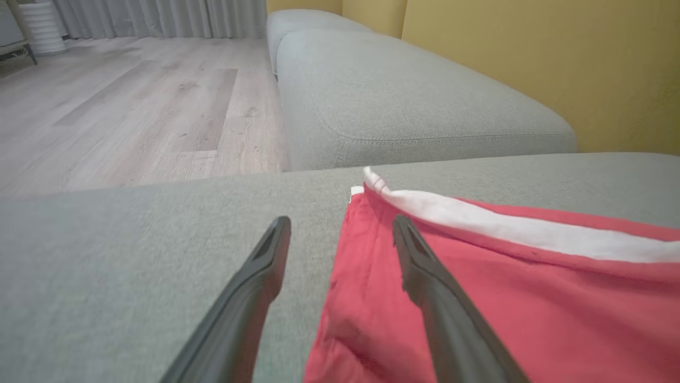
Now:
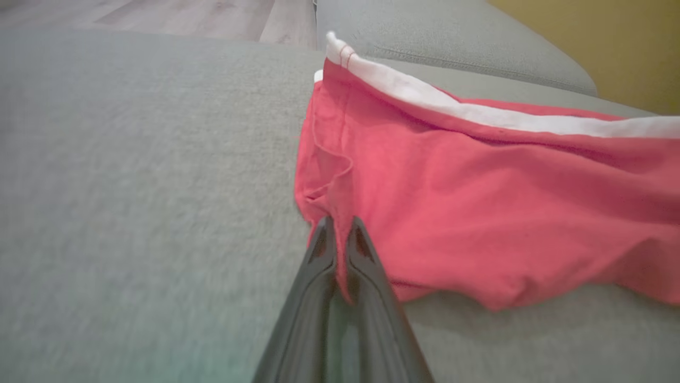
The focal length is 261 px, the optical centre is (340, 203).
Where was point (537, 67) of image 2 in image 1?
[513, 125]
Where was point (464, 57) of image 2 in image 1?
[439, 131]
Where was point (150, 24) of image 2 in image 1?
[111, 118]
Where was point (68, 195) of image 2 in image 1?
out of view
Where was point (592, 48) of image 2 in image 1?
[555, 88]
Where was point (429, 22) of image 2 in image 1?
[395, 99]
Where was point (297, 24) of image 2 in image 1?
[261, 94]
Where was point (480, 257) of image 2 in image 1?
out of view
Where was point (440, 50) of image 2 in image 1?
[413, 129]
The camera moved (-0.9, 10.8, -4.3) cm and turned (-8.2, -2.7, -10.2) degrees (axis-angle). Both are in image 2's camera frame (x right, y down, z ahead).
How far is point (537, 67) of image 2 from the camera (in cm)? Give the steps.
Same point in image 1: (513, 125)
Lens distortion: too large to triangulate
Estimated depth ≈ 47.3 cm
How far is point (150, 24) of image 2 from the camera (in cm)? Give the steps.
Same point in image 1: (111, 118)
Lens distortion: too large to triangulate
Estimated depth ≈ 112.7 cm
